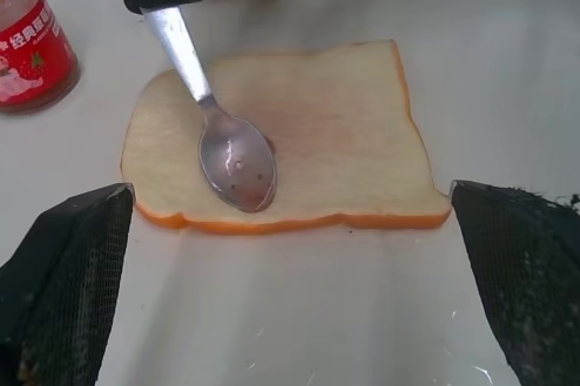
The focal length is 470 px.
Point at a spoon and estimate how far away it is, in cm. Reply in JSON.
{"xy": [237, 160], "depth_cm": 19.4}
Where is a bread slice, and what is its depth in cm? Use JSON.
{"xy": [331, 109], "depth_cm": 21.5}
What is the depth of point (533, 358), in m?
0.074
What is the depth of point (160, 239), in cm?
19.4
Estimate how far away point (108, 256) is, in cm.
8.4
